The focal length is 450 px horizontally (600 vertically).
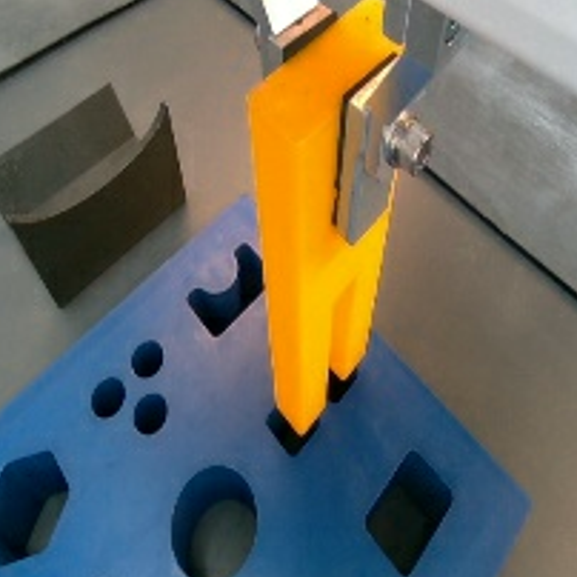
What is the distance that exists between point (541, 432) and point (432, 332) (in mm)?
86

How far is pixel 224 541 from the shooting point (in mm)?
267

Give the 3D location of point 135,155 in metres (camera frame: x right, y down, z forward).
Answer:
(-0.110, -0.072, 0.323)

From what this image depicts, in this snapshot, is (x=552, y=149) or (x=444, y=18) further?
(x=552, y=149)

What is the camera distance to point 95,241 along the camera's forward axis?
33.2 cm

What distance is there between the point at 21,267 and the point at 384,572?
314 mm

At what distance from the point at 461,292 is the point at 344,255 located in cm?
21.4

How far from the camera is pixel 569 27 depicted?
0.197ft

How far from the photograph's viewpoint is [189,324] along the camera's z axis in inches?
10.83

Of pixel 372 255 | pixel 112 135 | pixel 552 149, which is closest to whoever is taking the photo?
pixel 372 255

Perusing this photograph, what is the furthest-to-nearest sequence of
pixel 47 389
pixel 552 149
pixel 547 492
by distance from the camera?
pixel 552 149 > pixel 547 492 > pixel 47 389

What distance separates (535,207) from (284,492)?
0.263 meters

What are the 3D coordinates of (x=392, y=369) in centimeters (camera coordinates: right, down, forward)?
(6.1, 3.6, 26.1)

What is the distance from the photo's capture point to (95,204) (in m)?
0.316

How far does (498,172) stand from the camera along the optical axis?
1.185ft

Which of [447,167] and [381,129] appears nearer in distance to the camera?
[381,129]

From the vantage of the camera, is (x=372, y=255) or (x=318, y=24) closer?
(x=318, y=24)

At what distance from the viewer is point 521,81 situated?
0.353 meters

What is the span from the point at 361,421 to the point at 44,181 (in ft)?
0.977

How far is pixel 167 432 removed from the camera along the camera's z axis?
9.69 inches

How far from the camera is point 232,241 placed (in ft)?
0.991

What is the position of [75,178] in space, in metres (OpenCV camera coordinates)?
(-0.182, -0.071, 0.385)

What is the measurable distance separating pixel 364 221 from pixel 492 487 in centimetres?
15.8
